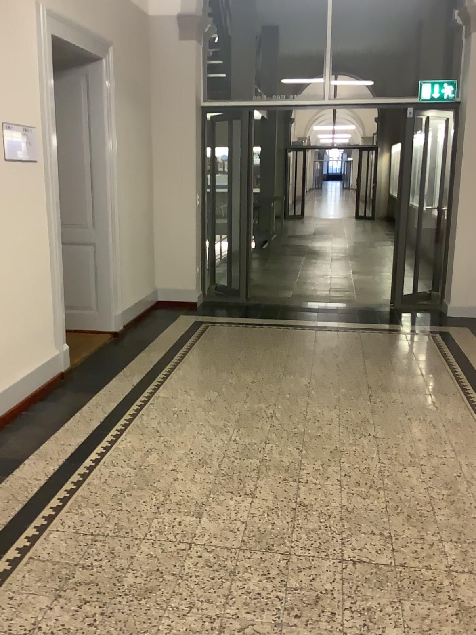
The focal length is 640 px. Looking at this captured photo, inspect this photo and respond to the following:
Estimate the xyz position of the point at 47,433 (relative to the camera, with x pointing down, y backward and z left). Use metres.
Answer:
(0.66, -3.63, 1.08)

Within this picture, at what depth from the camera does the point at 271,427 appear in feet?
12.4

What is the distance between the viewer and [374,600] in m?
2.30

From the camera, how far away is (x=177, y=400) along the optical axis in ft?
13.7

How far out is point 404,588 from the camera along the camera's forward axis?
237 cm

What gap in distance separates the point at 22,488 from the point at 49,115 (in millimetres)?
2522

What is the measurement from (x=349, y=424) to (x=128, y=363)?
184 cm

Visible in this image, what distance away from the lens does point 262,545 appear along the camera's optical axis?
103 inches

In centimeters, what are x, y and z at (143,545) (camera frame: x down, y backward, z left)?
(91, -258, 38)

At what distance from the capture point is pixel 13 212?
3.82 meters

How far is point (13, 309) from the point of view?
12.7ft

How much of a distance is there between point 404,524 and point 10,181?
112 inches

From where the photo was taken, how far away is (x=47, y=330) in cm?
441

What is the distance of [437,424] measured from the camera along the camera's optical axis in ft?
12.6

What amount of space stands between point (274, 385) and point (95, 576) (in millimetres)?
2294

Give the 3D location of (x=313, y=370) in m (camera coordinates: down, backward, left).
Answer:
(0.39, -4.82, -0.56)

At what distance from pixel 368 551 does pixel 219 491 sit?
0.76 m

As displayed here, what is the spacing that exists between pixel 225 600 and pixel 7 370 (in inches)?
84.9
